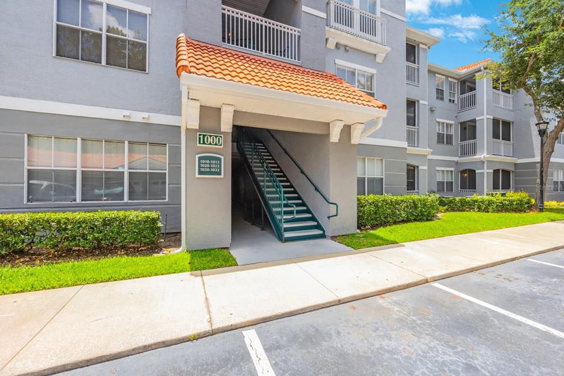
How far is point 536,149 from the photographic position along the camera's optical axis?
17560mm

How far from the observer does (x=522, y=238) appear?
7.60m

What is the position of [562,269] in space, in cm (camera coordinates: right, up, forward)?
(631, -184, 521)

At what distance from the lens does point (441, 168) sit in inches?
664

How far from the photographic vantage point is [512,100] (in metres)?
18.6

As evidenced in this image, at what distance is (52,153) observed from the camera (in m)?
6.65

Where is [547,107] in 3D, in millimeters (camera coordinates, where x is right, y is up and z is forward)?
(16219, 4925, 14111)

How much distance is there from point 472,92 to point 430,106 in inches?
158

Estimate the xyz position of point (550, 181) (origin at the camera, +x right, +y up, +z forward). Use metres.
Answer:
(22.64, 0.56, 19.51)

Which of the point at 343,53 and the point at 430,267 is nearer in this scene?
the point at 430,267

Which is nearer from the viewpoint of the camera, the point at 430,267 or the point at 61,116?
the point at 430,267

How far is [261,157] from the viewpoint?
858 cm

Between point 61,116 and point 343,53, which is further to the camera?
point 343,53

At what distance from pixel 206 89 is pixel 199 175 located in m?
2.07

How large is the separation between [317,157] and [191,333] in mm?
6350

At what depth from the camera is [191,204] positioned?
19.4ft

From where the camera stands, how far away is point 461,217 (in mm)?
11278

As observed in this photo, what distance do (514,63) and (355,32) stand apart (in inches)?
403

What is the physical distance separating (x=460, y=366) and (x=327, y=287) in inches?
78.9

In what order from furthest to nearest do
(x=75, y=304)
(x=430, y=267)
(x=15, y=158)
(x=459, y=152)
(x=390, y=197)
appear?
(x=459, y=152) → (x=390, y=197) → (x=15, y=158) → (x=430, y=267) → (x=75, y=304)

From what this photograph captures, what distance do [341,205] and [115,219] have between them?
6422mm

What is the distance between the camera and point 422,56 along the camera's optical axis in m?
13.6

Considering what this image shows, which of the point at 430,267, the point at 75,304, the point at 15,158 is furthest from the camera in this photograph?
the point at 15,158
